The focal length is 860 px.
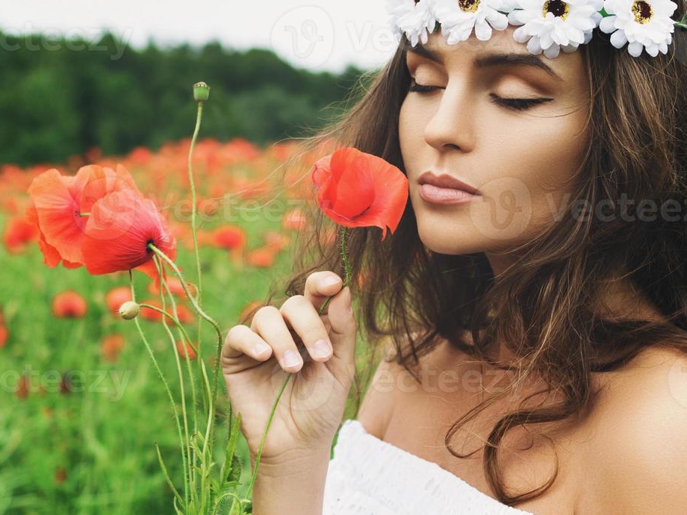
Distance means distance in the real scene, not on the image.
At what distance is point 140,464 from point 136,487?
139 mm

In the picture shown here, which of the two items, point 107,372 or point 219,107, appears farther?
point 219,107

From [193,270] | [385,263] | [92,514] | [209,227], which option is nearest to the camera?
[385,263]

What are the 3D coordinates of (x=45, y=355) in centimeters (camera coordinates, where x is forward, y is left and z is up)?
(297, 103, -34)

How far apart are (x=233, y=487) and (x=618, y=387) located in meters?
0.59

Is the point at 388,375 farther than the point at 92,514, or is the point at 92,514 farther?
the point at 92,514

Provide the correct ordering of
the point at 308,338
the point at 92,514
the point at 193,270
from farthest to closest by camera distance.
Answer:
the point at 193,270 → the point at 92,514 → the point at 308,338

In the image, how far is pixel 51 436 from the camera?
273 centimetres

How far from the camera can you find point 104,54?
11.4 meters

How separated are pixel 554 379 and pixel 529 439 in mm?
102

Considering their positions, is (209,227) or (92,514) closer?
(92,514)

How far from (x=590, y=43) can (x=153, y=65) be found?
36.7 ft

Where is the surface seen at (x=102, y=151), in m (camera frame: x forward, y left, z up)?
(11.25, 3.16, 1.39)

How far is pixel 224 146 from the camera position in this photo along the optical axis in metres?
6.38

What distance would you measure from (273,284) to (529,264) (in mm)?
554

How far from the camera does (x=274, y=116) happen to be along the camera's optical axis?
34.5 feet

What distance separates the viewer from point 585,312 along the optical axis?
124 cm

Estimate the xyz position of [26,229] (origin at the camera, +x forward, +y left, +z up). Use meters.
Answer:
(2.91, 1.07, 0.10)

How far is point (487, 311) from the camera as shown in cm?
151

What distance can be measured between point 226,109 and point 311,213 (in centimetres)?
848

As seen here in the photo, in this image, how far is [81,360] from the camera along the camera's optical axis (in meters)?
3.06

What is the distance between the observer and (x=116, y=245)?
85 centimetres

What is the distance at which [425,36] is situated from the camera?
4.00ft
